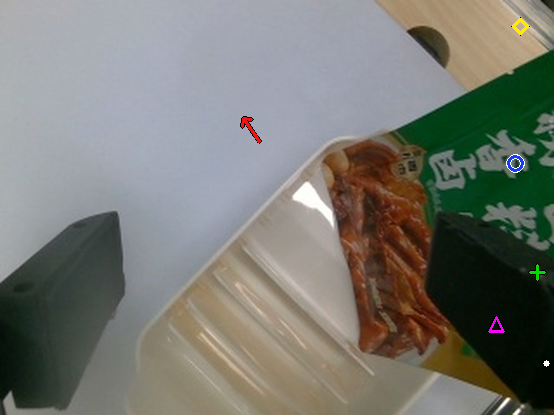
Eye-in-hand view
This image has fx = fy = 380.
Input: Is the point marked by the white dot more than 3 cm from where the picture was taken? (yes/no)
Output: Yes
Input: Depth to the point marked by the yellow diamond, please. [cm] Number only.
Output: 36.2
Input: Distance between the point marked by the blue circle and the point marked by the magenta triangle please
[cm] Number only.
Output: 11.6
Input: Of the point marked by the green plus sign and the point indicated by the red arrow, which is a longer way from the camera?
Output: point indicated by the red arrow
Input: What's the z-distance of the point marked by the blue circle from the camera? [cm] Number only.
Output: 16.8
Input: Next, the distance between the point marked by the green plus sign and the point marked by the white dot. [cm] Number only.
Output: 1.5
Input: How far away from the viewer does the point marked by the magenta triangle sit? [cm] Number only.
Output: 7.6
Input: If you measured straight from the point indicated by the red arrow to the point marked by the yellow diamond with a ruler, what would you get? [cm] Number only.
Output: 26.8
